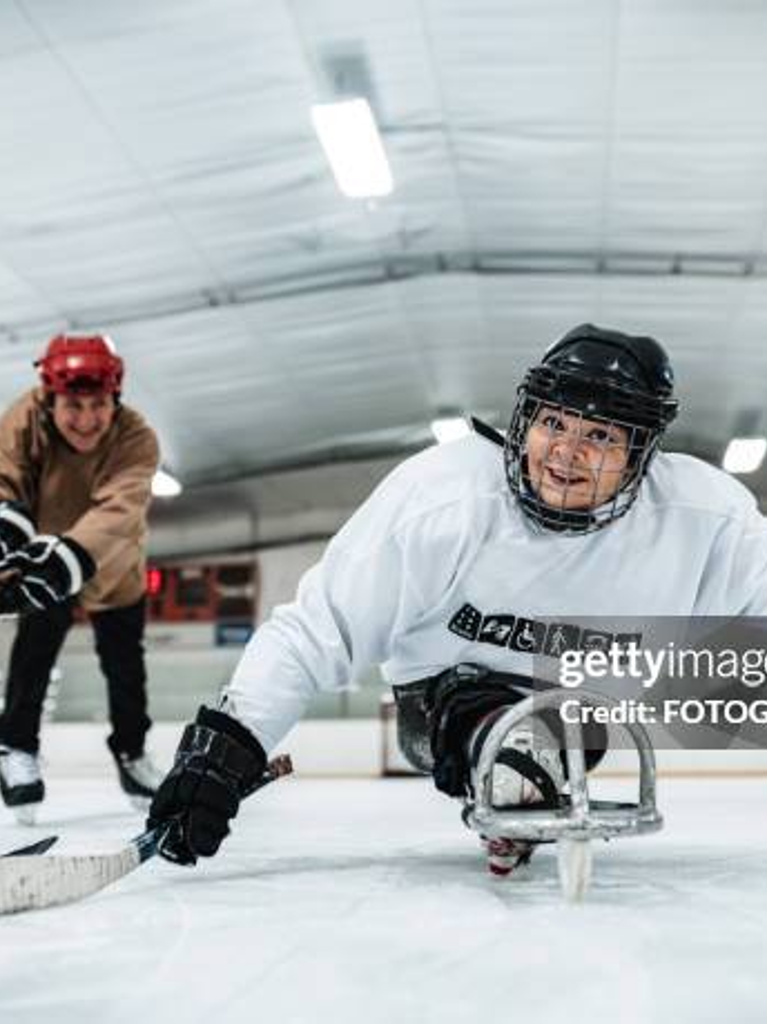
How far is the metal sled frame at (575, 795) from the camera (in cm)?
124.4
